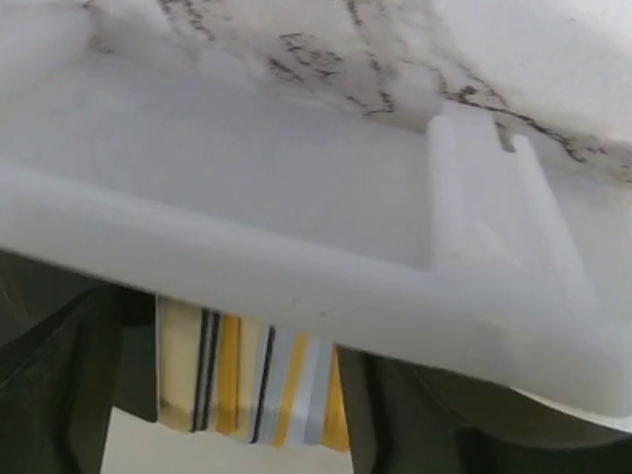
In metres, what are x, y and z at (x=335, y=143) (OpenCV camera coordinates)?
(0.004, -0.018, 0.125)

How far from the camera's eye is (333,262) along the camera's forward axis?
70 millimetres

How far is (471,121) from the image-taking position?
5.30 inches

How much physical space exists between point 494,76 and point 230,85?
2.27 inches

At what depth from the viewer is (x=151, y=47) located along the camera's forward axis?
141mm

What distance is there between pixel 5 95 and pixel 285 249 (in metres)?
0.072

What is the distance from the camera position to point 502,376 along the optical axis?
0.238ft

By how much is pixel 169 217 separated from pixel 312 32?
0.078 m

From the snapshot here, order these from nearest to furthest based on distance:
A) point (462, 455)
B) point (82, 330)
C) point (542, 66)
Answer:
point (462, 455) < point (82, 330) < point (542, 66)

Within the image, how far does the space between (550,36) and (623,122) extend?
0.025m

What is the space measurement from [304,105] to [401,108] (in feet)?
0.071

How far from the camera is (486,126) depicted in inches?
5.19

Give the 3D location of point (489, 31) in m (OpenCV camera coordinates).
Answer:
(0.035, -0.042, 0.131)

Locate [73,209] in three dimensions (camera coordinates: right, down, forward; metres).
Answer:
(-0.028, -0.003, 0.070)

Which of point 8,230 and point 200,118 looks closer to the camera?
point 8,230

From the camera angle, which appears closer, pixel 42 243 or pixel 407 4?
pixel 42 243

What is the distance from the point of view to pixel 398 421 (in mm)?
94

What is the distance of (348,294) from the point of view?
7.0 cm

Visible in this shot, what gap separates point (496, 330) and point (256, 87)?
91 millimetres

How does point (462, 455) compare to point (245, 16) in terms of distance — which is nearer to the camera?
point (462, 455)

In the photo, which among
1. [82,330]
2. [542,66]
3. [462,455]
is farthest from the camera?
[542,66]

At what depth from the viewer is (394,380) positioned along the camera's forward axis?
0.096 meters

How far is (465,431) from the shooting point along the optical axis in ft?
0.228
